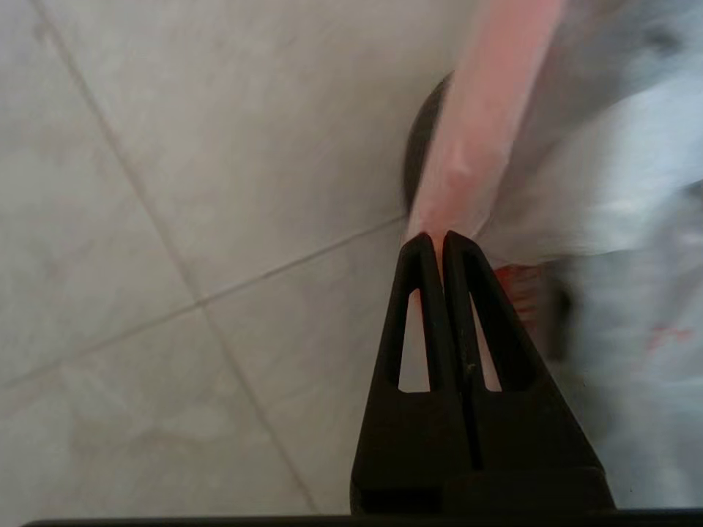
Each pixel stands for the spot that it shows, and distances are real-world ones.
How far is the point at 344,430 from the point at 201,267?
180mm

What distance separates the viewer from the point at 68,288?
0.347 metres

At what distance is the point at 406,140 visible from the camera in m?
0.360

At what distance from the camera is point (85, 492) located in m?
0.384

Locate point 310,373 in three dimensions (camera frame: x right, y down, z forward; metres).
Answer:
(-0.032, 0.090, 0.391)

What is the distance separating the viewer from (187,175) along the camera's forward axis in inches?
13.48

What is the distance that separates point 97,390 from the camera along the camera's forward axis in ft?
1.205

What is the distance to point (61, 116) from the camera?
0.322 m

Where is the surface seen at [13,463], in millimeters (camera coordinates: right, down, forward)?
(-247, 148, 371)

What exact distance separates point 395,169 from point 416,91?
59mm

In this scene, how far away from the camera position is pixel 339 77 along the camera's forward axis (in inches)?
13.42

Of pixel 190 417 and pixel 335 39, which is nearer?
pixel 335 39

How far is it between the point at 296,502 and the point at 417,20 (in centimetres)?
40.1

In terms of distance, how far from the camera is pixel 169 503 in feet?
1.305

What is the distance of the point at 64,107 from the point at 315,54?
0.164 m

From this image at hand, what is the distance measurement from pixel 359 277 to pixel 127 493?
25.2cm

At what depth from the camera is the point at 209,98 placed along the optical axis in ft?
1.091

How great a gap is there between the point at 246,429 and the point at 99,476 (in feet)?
0.374

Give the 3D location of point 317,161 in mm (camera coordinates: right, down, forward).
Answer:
(-24, -74, 353)
